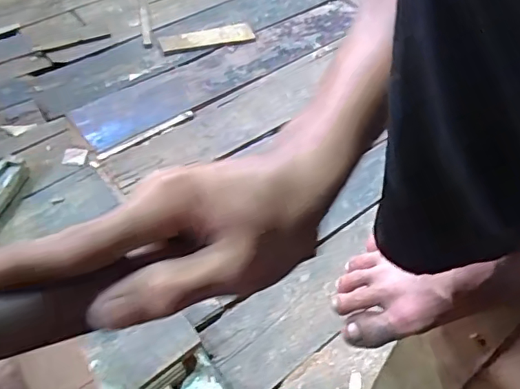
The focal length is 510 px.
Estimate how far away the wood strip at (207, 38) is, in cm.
161.2
